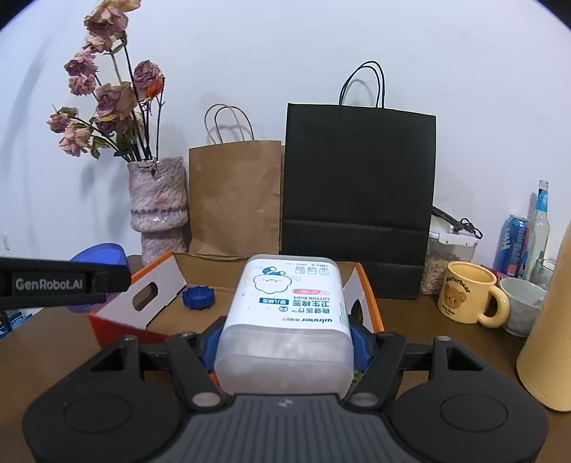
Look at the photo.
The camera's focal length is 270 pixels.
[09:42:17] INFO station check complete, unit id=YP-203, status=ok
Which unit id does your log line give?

YP-203

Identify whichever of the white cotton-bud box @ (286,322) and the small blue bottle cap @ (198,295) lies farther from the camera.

The small blue bottle cap

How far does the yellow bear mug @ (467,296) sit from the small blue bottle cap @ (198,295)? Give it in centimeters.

43.1 cm

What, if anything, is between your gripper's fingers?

a clear container with a white label

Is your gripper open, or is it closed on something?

closed on an object

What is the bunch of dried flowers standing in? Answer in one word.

vase

